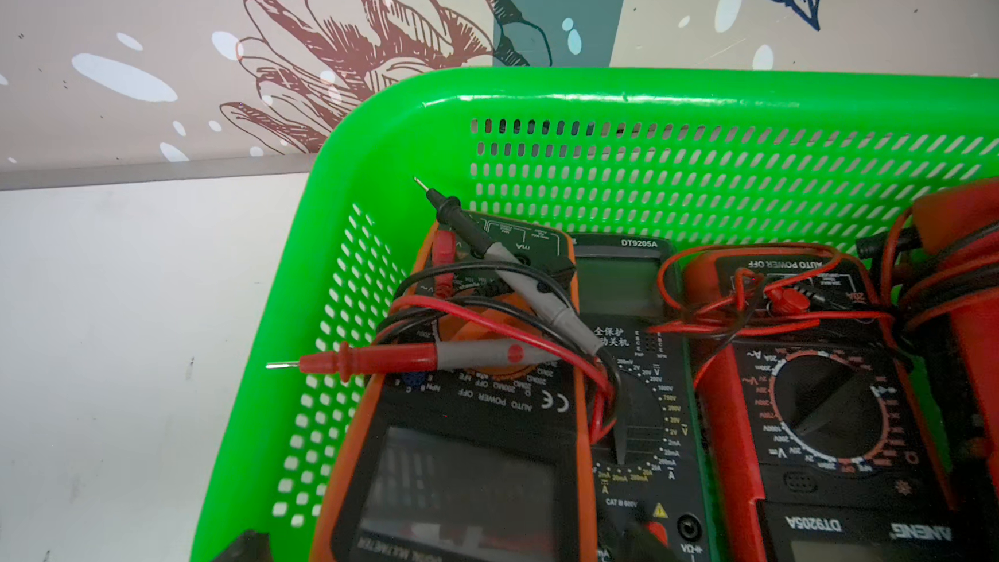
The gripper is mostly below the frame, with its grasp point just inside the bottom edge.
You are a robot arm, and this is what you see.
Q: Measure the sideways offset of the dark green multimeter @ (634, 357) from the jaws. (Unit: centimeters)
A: 10 centimeters to the right
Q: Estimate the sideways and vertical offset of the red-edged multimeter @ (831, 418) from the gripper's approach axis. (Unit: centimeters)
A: 17 centimeters to the right, 2 centimeters down
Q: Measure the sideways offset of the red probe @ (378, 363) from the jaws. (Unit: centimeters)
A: 2 centimeters to the left
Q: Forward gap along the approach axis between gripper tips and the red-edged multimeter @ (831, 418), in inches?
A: Roughly 3 inches
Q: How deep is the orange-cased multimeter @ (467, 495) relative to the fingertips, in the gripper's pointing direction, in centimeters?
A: Roughly 2 centimeters
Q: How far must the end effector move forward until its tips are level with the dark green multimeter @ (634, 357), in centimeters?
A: Roughly 11 centimeters
